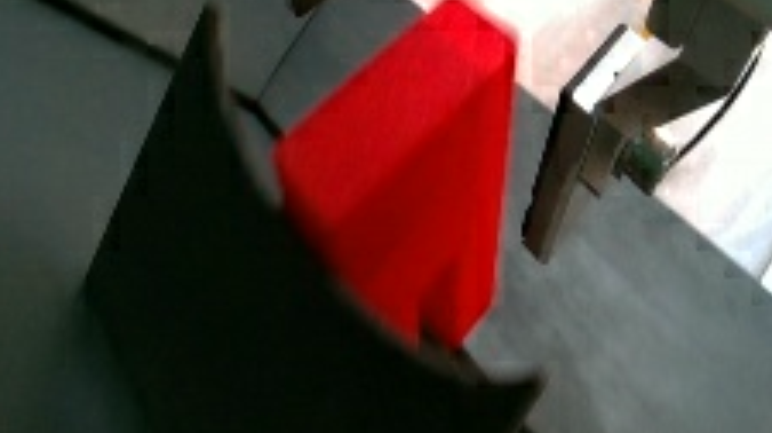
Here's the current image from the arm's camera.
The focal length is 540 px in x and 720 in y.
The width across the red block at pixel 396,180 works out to 0.058 meters.
